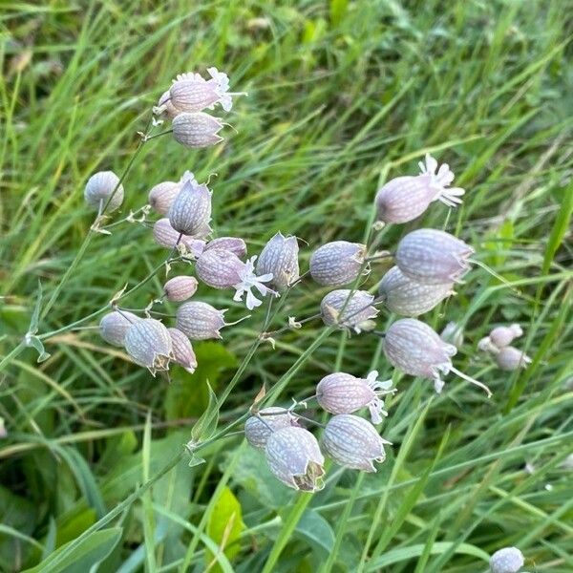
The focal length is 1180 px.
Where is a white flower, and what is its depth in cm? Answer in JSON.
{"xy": [252, 284], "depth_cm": 28.2}
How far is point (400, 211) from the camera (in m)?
0.26
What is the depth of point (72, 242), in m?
0.51
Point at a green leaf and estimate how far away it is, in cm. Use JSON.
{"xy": [224, 526], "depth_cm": 37.4}
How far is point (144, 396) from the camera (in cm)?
48.6
